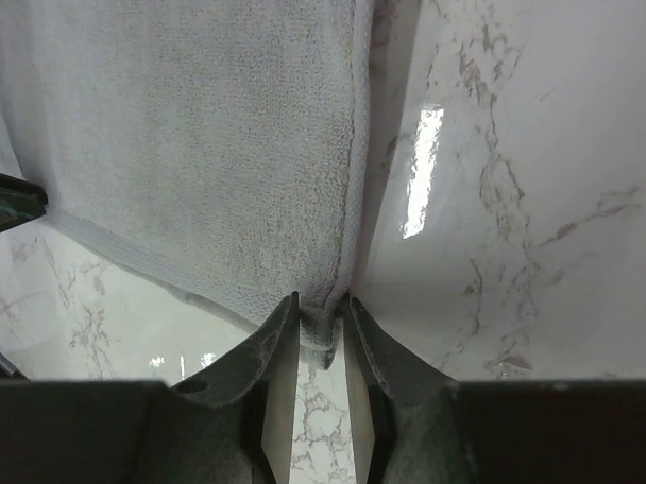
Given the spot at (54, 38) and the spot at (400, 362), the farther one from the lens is the spot at (54, 38).
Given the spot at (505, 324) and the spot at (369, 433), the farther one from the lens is the spot at (505, 324).
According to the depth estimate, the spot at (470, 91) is 0.110 m from the camera.
